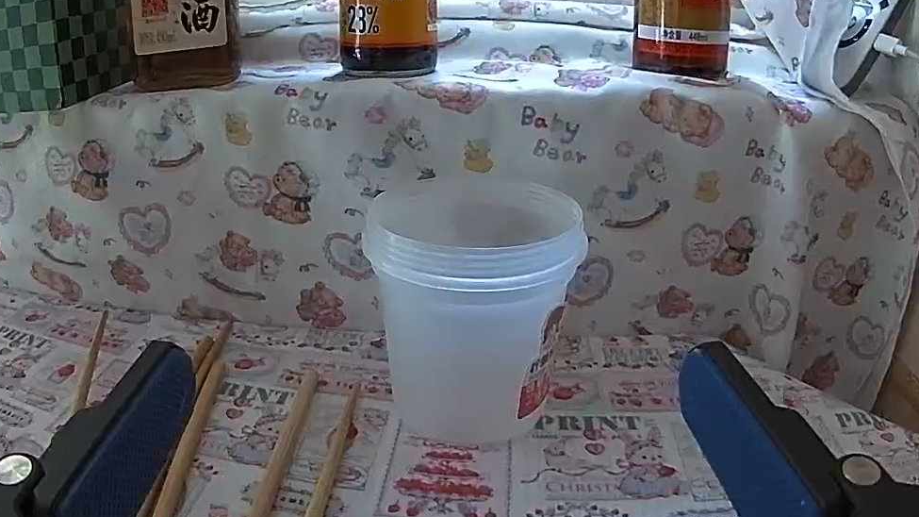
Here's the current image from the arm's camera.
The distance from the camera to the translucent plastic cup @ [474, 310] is 21.8 centimeters.
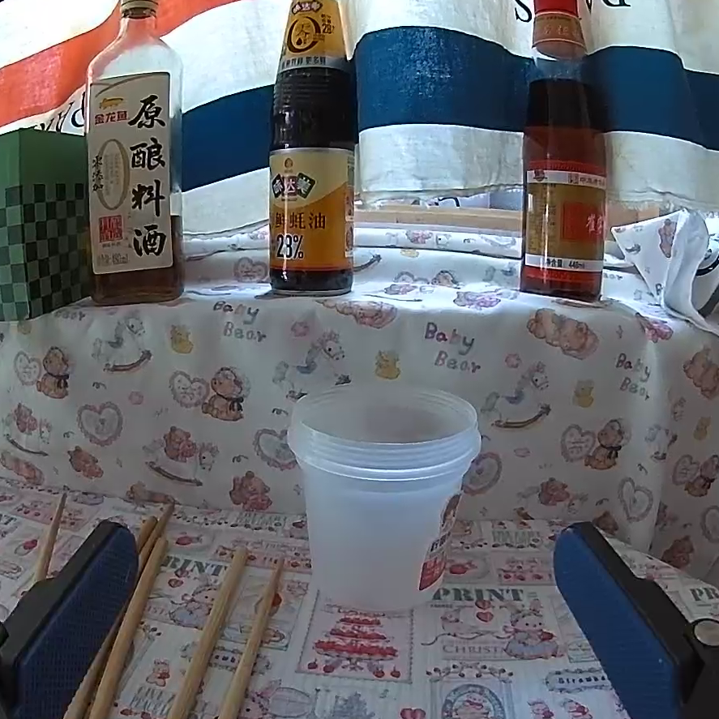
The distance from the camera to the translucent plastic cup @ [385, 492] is 21.7 centimeters.
